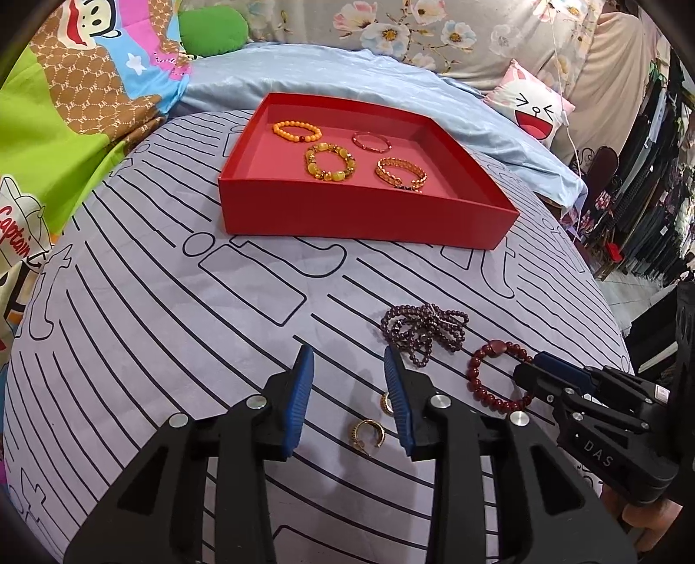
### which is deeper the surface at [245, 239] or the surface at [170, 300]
The surface at [245, 239], it's more distant.

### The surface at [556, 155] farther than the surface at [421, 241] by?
The surface at [556, 155] is 29.8 in farther back.

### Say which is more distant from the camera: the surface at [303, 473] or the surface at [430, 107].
The surface at [430, 107], by depth.

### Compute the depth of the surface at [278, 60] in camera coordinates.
Its depth is about 21.5 in.

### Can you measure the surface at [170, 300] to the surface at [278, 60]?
Around 30.0 in.

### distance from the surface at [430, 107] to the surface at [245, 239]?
20.1 in or so.

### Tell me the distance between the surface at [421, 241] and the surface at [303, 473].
My estimate is 7.3 in.

